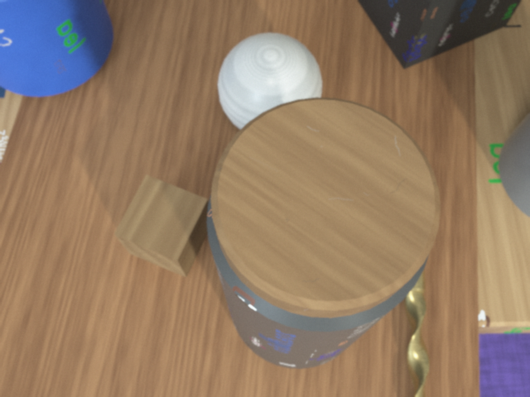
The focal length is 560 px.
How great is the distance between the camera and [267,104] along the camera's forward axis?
283mm

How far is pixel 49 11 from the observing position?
27.7cm

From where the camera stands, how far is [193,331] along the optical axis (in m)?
0.287

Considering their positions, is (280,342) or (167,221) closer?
(280,342)

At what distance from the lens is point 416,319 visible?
0.280m

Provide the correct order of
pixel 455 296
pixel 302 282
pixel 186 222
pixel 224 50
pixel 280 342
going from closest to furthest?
pixel 302 282, pixel 280 342, pixel 186 222, pixel 455 296, pixel 224 50

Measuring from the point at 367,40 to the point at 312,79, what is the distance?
8.5cm

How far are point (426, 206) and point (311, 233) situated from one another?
0.107ft

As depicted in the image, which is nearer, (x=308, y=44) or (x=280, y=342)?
(x=280, y=342)

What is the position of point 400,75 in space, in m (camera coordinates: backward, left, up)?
(-0.344, -0.083, 0.075)

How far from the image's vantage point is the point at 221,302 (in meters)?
0.292

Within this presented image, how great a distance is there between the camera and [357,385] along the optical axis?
0.277 meters

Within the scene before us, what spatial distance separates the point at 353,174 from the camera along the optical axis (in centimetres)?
15.7

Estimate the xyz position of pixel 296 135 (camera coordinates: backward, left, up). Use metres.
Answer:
(-0.161, -0.009, 0.018)

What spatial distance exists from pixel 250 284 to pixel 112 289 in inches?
6.48

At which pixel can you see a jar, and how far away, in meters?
(319,226), 0.151 meters

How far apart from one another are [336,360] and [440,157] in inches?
5.13

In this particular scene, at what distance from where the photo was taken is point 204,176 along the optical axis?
0.318 metres
